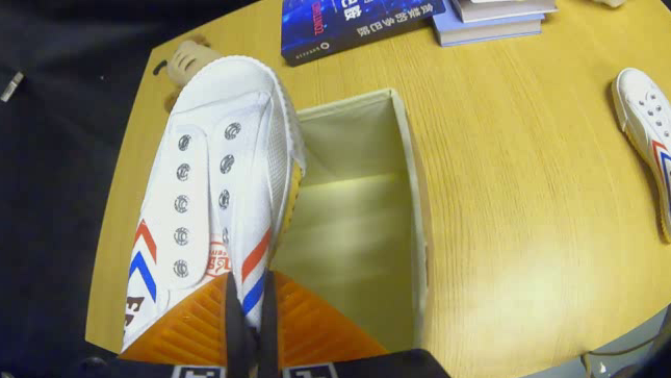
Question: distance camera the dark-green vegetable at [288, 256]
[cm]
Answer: I don't see any dark-green vegetable in this image.

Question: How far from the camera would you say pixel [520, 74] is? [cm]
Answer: About 38 cm

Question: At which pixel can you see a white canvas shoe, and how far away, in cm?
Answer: [213, 189], 15 cm

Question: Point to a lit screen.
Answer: I can't answer that: there isn't a lit screen in the photo.

